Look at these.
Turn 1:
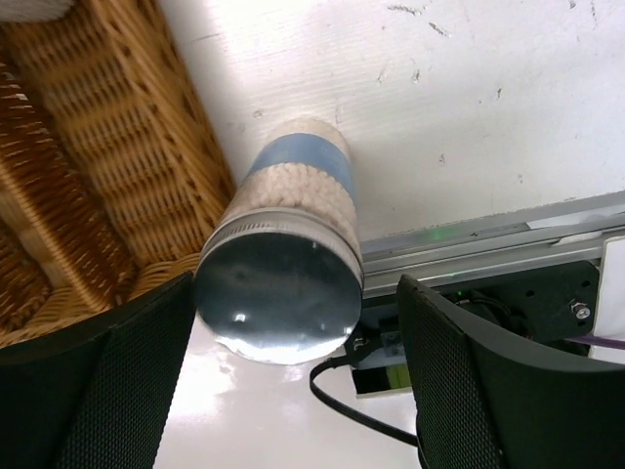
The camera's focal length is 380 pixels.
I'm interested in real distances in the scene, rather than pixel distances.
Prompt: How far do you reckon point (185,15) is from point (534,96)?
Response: My estimate is 0.211 m.

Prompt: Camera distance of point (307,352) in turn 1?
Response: Depth: 0.129 m.

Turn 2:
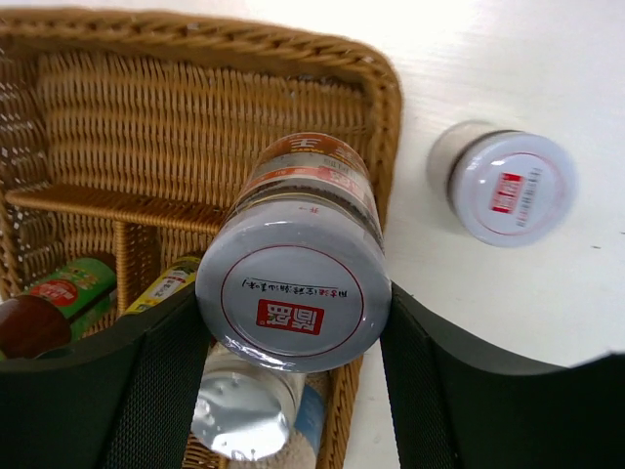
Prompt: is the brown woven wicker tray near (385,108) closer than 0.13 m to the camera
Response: no

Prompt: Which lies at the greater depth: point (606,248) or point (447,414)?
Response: That would be point (606,248).

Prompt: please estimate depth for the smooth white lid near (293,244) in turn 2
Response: Approximately 0.108 m.

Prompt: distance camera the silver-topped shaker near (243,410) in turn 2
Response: About 0.190 m.

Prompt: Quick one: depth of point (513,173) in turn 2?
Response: Around 0.195 m.

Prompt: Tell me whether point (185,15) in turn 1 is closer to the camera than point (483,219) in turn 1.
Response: yes

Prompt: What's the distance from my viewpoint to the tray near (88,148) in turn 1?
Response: 0.247 m from the camera.

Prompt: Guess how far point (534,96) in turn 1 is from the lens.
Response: I'd estimate 0.229 m.

